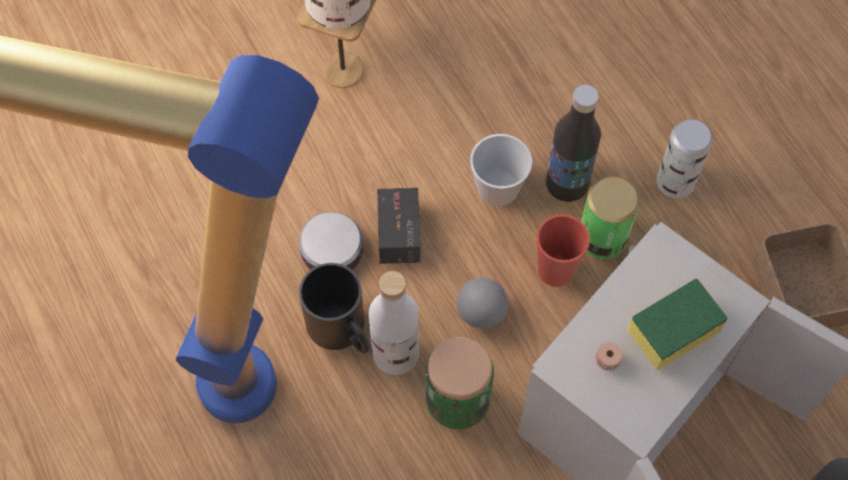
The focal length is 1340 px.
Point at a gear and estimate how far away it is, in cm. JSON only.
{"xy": [611, 352], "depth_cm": 147.2}
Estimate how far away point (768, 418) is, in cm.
169.8
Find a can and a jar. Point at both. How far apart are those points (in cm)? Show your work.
Can: pixel (684, 158), depth ≈ 172.5 cm
Jar: pixel (459, 383), depth ≈ 158.3 cm
Offset across the image ≈ 40.3 cm
Depth offset = 172.5 - 158.3 = 14.2 cm
Straight-line distance = √(offset across the image² + depth offset²) = √(40.3² + 14.2²) = 42.7 cm
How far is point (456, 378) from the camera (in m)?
1.586
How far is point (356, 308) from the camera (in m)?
1.654
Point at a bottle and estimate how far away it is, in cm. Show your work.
Location: (394, 326)
Opposite edges: (370, 323), (418, 323)
Apparent size = 418 - 370 = 48 px
Physical size ≈ 5.7 cm
Distance = focal length · physical size / apparent size = 1340 · 5.7 / 48 = 159.1 cm
